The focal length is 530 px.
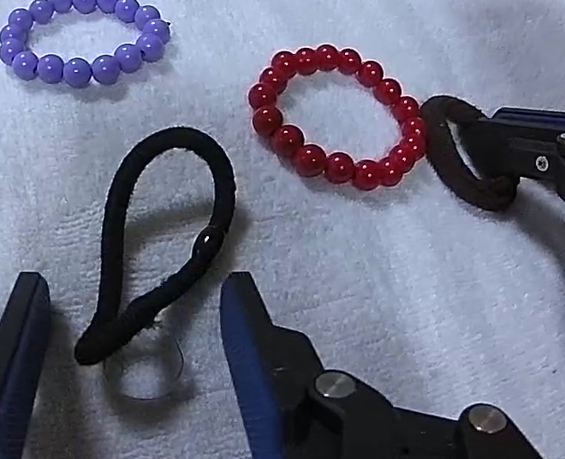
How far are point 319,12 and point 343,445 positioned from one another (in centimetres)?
17.6

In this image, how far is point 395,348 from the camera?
0.139m

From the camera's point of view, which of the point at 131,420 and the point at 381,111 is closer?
the point at 131,420

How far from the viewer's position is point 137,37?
0.173m

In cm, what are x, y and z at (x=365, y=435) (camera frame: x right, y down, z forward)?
(1.4, 3.1, 7.4)

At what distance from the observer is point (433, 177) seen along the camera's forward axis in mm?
173

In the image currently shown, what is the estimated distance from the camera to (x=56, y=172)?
139mm

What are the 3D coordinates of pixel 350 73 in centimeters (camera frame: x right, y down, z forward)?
(2.7, -5.5, 18.6)

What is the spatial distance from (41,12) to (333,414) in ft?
0.550

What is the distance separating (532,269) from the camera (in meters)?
0.165

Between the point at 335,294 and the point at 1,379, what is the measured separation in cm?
9.0

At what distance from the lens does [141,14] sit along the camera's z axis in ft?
0.565

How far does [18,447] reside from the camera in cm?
7.2

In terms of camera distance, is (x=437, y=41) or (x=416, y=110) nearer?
(x=416, y=110)

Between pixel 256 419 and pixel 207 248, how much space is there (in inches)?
2.20

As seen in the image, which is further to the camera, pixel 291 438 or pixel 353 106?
pixel 353 106

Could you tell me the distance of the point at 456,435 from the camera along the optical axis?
0.078 meters
